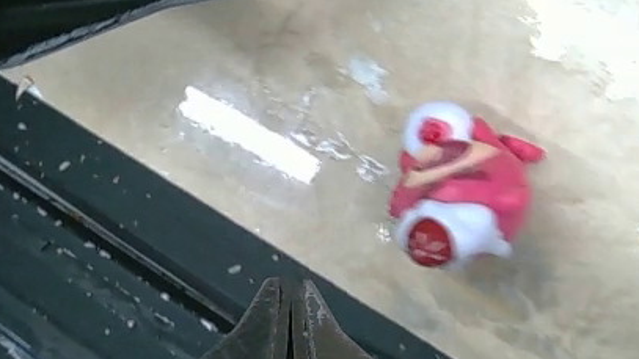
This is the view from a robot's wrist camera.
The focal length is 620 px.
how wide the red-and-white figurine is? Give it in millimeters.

about 37 millimetres

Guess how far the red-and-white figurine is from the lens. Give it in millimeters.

about 157 millimetres

